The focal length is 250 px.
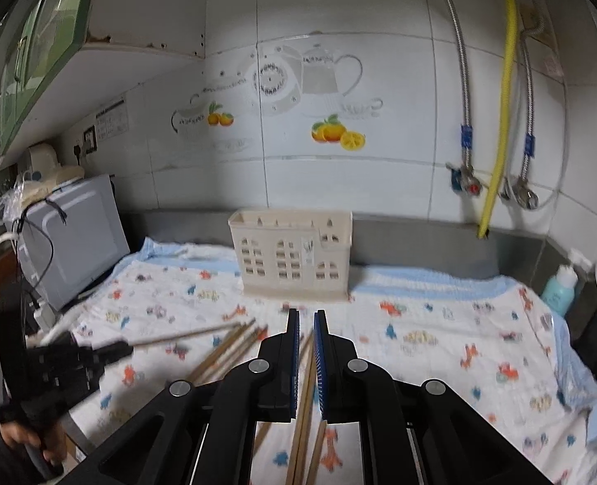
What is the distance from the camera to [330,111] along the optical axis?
420 millimetres

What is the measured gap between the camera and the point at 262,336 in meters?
0.363

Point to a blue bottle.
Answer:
[560, 287]

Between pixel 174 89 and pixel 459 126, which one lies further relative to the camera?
pixel 174 89

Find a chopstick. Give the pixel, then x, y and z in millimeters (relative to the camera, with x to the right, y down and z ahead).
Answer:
(305, 393), at (8, 182, 268)

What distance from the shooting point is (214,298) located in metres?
0.452

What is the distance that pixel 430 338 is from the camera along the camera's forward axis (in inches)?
12.87

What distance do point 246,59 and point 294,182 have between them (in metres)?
0.284

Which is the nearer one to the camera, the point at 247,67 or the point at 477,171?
the point at 477,171

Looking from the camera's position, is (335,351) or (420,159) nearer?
(335,351)

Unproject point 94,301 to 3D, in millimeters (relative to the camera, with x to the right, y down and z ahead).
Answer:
(-469, 128, 429)

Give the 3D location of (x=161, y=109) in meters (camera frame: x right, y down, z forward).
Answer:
(-0.335, -0.329, 0.492)

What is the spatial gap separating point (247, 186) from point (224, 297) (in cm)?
23.7

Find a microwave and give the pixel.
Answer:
(73,237)

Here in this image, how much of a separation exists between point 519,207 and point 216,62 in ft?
2.312

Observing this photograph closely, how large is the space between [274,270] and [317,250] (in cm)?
8.3

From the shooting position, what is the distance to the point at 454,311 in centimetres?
37.0

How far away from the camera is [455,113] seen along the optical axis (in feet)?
1.157

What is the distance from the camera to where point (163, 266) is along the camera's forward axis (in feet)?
1.847

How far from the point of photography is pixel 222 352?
13.19 inches

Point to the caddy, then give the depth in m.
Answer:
[292, 258], 0.400 m
